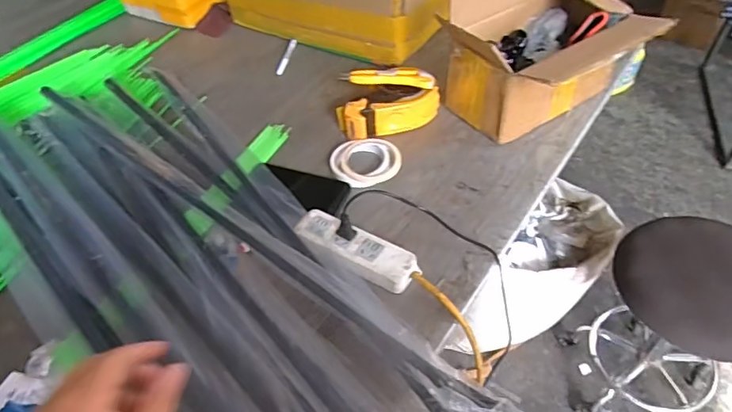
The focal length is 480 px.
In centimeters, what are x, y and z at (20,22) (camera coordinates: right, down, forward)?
(-90.0, -47.7, 125.5)

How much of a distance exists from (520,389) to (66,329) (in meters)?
1.066

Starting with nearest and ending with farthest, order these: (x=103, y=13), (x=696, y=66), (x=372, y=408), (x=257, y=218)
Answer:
(x=372, y=408)
(x=257, y=218)
(x=103, y=13)
(x=696, y=66)

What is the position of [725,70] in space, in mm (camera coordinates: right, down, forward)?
(1386, -521, 1862)

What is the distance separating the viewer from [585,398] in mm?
1219

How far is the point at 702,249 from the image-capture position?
34.80 inches

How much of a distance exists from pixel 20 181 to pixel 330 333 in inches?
20.97

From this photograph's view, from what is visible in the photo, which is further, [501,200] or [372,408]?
[501,200]

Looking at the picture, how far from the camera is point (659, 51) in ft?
6.754

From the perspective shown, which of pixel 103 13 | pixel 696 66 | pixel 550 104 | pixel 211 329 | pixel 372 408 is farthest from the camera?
pixel 696 66

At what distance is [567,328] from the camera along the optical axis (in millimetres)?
1335

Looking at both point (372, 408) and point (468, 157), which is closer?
point (372, 408)

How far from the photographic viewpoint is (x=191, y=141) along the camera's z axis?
817 millimetres

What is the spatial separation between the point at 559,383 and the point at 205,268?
1.032m

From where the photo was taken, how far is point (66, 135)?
0.809m

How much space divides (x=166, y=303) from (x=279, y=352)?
6.35 inches

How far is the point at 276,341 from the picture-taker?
0.533m

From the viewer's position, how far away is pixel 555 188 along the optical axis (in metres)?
1.208

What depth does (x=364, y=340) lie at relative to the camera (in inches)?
21.65

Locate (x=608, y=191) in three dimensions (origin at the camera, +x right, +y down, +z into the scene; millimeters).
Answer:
(826, -50, 1641)

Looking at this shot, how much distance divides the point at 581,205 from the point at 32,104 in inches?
46.37

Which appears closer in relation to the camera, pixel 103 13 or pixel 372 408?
pixel 372 408

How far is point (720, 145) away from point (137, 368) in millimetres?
1949
